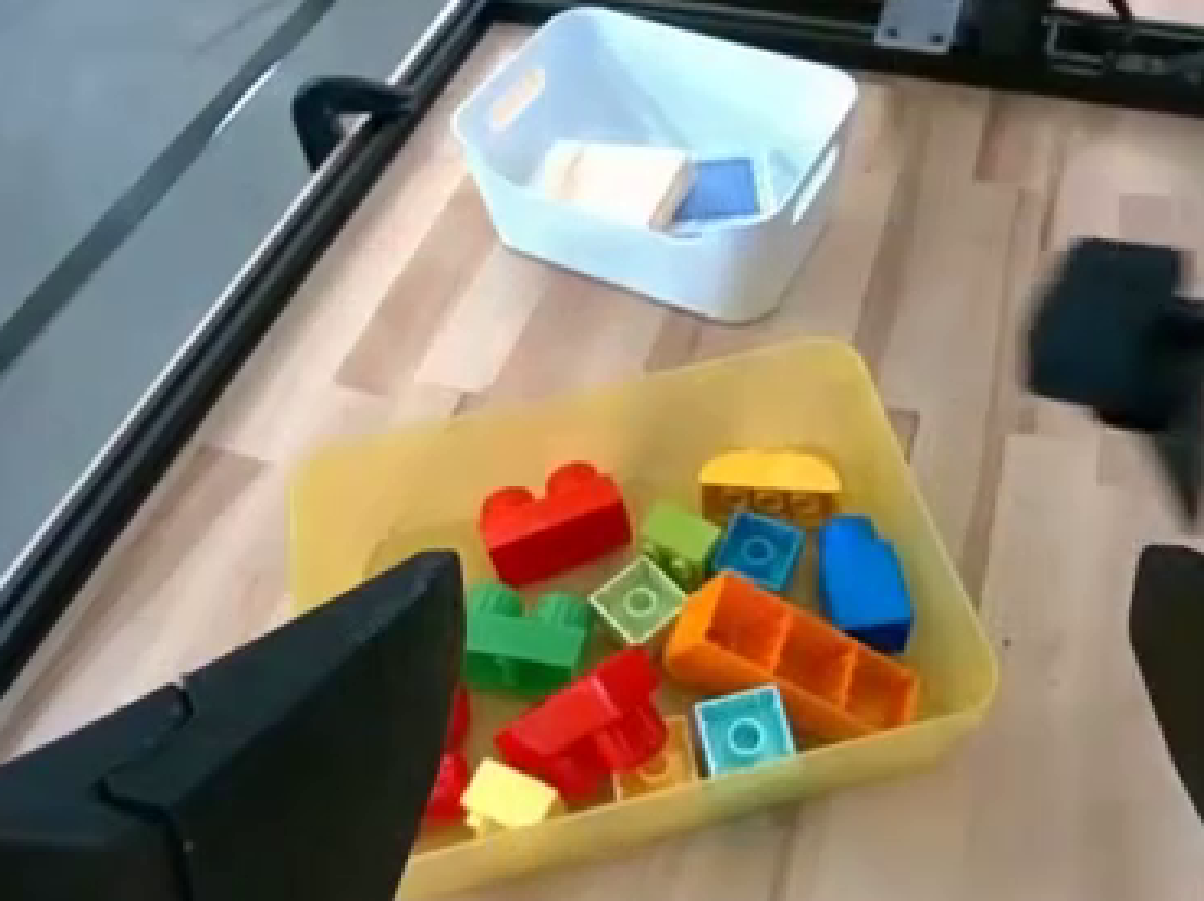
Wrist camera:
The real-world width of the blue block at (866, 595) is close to 3.5 cm.
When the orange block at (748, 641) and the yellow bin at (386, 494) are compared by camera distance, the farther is the yellow bin.
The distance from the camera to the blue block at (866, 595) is 43.9 cm.
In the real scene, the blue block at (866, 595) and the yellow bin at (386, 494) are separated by 22.1 cm, point to point.
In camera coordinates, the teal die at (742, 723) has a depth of 39.3 cm.
